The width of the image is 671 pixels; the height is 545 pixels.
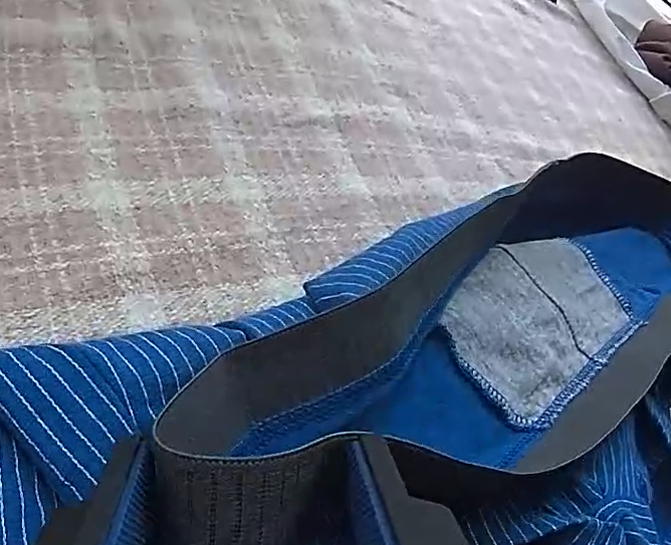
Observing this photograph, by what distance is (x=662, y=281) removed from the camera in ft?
0.92

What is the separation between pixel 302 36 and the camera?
0.28m

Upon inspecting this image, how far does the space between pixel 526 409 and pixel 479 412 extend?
1.9 centimetres

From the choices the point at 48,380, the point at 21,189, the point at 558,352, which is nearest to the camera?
the point at 48,380

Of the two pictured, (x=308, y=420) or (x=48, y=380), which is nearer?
(x=48, y=380)

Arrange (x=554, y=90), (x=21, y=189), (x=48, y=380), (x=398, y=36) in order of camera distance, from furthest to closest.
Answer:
(x=554, y=90) > (x=398, y=36) > (x=21, y=189) > (x=48, y=380)

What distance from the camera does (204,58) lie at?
0.768ft

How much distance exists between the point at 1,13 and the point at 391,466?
0.21m

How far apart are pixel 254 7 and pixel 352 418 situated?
19.6 cm

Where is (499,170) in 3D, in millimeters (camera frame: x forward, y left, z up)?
(311, -86, 53)

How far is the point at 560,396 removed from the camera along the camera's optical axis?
0.709 feet

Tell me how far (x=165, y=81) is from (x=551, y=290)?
0.18 m

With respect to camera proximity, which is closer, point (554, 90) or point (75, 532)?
point (75, 532)

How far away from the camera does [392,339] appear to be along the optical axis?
0.19 m

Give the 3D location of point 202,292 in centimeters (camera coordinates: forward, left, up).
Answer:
(18.1, 4.0, -0.6)

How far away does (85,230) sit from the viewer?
6.68 inches

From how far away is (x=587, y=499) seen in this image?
19.9 cm

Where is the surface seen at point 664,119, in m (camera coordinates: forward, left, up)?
(0.553, -0.341, 0.153)

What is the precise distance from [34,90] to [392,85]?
0.17 metres

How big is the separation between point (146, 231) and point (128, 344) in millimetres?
42

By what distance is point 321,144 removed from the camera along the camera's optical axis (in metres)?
0.24

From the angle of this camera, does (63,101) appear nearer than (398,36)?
Yes

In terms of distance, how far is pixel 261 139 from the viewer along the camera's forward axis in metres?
0.23
